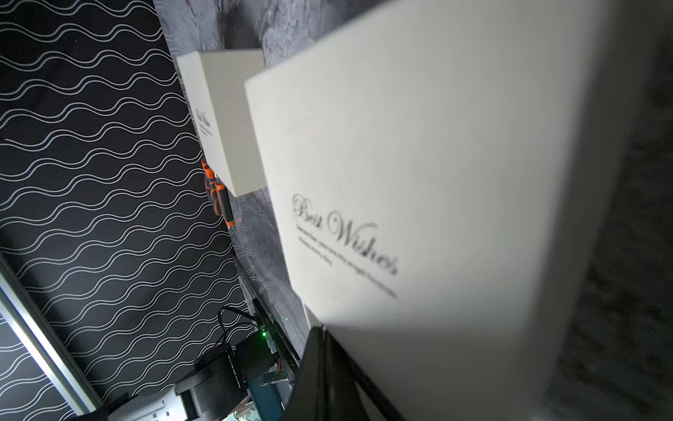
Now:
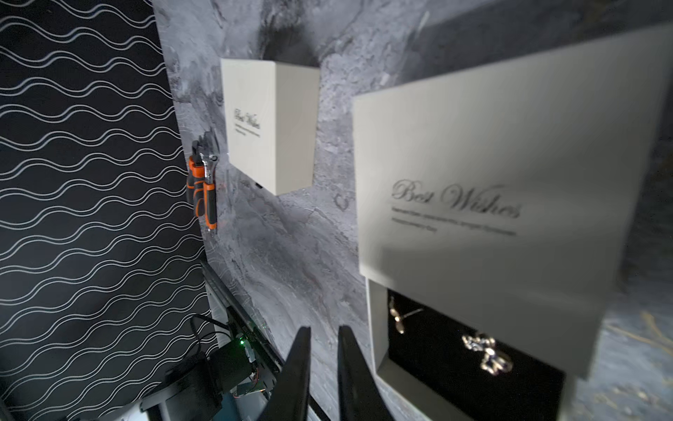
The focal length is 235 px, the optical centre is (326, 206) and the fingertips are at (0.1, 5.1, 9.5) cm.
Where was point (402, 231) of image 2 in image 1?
[308, 255]
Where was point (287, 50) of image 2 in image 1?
[237, 34]
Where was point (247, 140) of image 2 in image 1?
[208, 139]
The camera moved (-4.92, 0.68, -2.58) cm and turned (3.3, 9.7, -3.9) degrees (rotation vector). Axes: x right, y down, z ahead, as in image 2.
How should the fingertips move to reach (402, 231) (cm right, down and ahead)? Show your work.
Same point in image 1: (308, 255)
Lens distortion: small
Corrected for the turn = (308, 255) rotated by (-3.3, -9.7, 3.9) degrees = (263, 268)
Parallax in x = 263 − 402 = -139 px
Pixels from centre = 263 − 326 = -63 px
Depth = (focal length × move right − pixels from centre × move ahead) / parallax = (235 × (-4.92) − (-63) × (-2.58)) / (-139) = (-1156.2 − 162.54) / (-139) = -1318.74 / (-139) = 9.5 cm
Right of the camera = (x − centre x) × depth / focal length = (402 − 326) × 9.5 / 235 = 3.1 cm
Down from the camera = (y − centre y) × depth / focal length = (231 − 206) × 9.5 / 235 = 1.0 cm
Offset = (right, down, depth) − fingertips = (3.1, 1.0, 9.5) − (0.1, 5.1, 9.5) = (3.0, -4.1, 0.0) cm
Would closing now pinch that exact spot? no
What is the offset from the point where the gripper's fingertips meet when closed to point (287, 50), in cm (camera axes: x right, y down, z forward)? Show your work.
Same point in image 1: (237, 34)
Lens distortion: small
Corrected for the turn = (237, 34) rotated by (-3.3, -9.7, 3.9) degrees = (205, 35)
Parallax in x = 205 − 287 = -82 px
Pixels from centre = 205 − 326 = -121 px
Depth = (focal length × move right − pixels from centre × move ahead) / parallax = (235 × (-4.92) − (-121) × (-2.58)) / (-82) = (-1156.2 − 312.18) / (-82) = -1468.38 / (-82) = 17.9 cm
Right of the camera ≈ -3.0 cm
Down from the camera ≈ -11.0 cm
Offset = (right, down, depth) − fingertips = (-3.0, -11.0, 17.9) − (0.1, 5.1, 9.5) = (-3.1, -16.1, 8.4) cm
Would closing now pinch that exact spot? no
